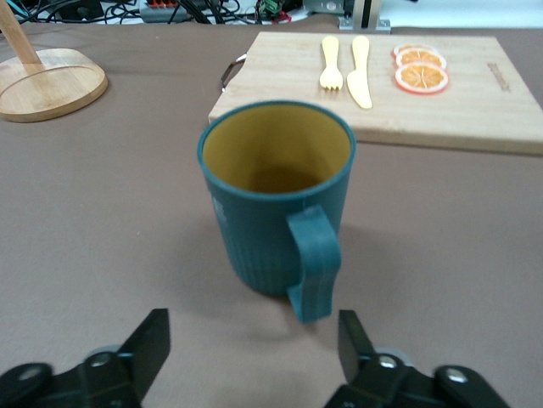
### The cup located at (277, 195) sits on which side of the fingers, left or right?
right

